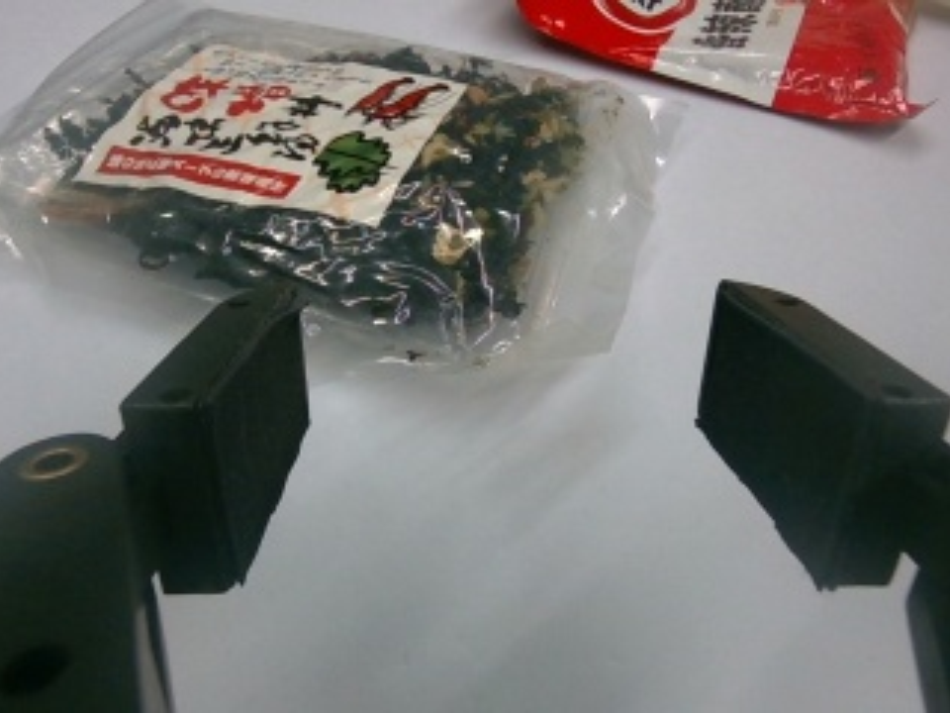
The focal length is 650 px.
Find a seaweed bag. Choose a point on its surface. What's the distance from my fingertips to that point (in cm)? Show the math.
Where the fingertips would meet: at (494, 329), depth: about 10.8 cm
Seaweed bag: at (241, 150), depth: about 22.8 cm
Forward = object depth - fingertip depth = 22.8 - 10.8 = 12.0 cm
Right of the fingertips: about -8.4 cm
Down from the fingertips: about -6.9 cm
Straight-line distance = sqrt(forward^2 + right^2 + down^2) = sqrt(12.0^2 + (-8.4)^2 + (-6.9)^2) = 16.2 cm
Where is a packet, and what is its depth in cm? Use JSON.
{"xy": [806, 54], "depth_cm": 30.2}
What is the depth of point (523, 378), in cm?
20.2
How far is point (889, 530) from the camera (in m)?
0.079
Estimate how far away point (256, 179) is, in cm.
21.6
